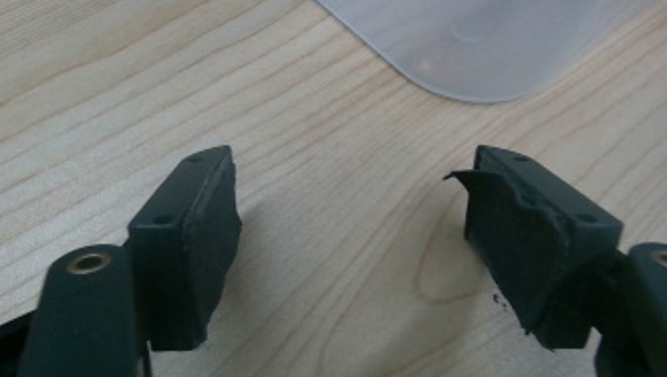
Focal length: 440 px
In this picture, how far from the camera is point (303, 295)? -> I'd say 10.2 centimetres.
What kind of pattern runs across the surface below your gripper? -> Wavy wood grain lines
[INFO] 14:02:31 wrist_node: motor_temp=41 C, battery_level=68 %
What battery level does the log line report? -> 68 %
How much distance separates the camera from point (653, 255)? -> Estimated at 6.7 centimetres.
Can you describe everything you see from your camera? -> Two dark gripper fingers reach in from the lower left and lower right, and the padding on the right one looks torn and peeling. Between them is bare, pale surface with nothing being held. At the top, part of a translucent, greyish item with a rounded corner is in view.
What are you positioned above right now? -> A light wooden surface
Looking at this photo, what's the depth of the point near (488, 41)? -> About 13.8 centimetres.
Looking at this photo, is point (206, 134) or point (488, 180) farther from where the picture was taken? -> Point (206, 134).
